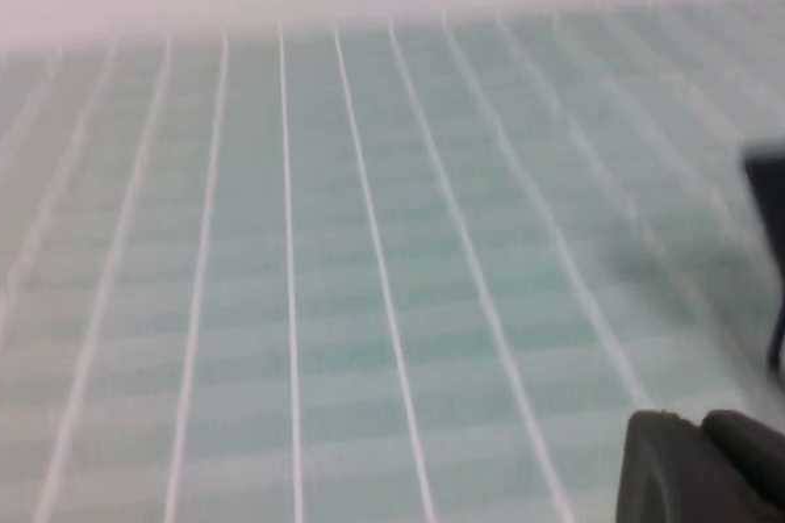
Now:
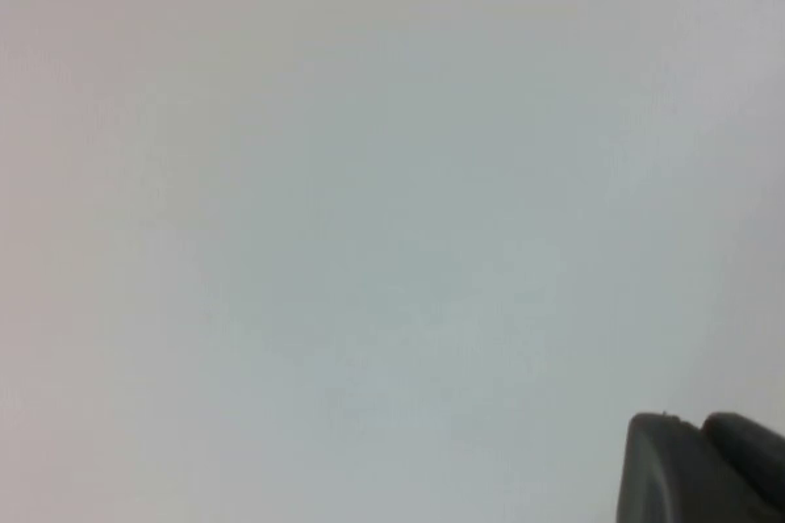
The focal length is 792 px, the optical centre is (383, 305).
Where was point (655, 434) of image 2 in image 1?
on the gripper
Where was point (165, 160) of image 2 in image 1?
out of view
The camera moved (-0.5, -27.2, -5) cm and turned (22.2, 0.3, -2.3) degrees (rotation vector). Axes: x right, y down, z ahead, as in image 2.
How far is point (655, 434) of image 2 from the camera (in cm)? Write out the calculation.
In image 1: it moves with the camera, so can't triangulate
Estimated depth ≈ 10.2 cm
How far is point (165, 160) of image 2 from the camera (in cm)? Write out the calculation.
In image 1: out of view, so can't triangulate
Estimated depth ≈ 37.1 cm
